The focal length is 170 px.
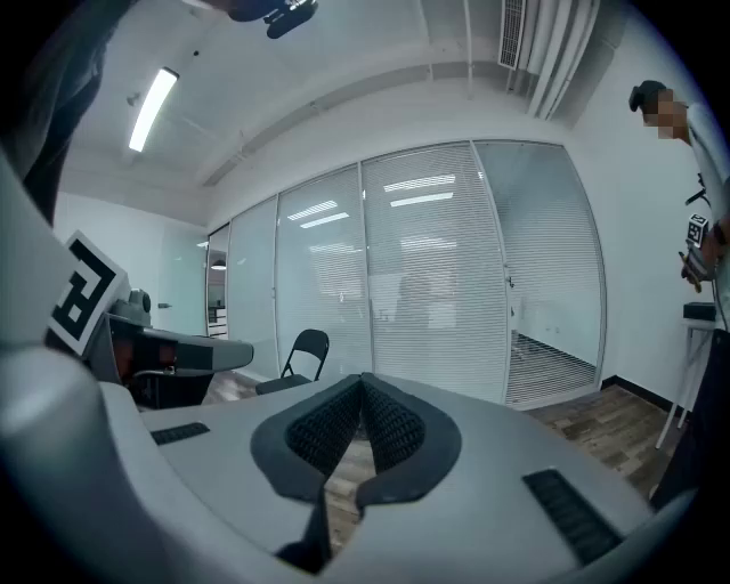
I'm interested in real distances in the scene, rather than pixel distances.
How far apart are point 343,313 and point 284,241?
1.067m

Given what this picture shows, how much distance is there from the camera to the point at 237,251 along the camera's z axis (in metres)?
2.096

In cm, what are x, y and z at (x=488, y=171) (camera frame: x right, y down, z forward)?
(107.4, -100.6, 113.5)

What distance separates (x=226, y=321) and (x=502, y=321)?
10.610 ft

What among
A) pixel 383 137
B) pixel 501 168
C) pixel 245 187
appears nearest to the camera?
pixel 501 168

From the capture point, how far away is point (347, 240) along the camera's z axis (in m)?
1.530

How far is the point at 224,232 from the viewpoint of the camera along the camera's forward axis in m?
2.374

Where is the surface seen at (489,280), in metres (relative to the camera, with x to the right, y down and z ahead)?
(0.935, -0.057, 1.125)

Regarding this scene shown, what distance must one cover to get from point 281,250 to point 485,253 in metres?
1.965

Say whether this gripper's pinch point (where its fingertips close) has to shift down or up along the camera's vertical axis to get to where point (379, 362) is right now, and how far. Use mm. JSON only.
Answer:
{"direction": "down", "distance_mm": 573}

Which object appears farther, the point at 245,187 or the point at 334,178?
the point at 245,187

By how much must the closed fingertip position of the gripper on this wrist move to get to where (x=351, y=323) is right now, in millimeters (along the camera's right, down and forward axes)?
(-104, 255, 1361)

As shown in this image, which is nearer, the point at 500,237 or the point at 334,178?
the point at 500,237

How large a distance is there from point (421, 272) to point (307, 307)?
1098 mm

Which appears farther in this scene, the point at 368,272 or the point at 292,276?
the point at 292,276

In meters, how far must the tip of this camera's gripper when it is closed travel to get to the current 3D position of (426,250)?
1.340

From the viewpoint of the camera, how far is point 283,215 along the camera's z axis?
1.833m

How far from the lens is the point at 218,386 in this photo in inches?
64.58

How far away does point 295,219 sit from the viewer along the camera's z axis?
1.758 metres

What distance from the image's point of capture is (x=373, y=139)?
1513mm

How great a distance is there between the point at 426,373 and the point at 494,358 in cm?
54.3

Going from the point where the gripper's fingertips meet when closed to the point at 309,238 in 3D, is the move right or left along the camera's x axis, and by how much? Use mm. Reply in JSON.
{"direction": "left", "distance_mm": 551}

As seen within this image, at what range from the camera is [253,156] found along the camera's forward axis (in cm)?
225.1

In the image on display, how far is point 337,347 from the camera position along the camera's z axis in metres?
1.502

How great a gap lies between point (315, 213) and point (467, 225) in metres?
1.425

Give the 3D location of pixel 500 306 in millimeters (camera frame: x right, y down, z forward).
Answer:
(1006, 138, 1087)

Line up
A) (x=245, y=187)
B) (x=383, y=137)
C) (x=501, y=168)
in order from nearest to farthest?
(x=501, y=168), (x=383, y=137), (x=245, y=187)
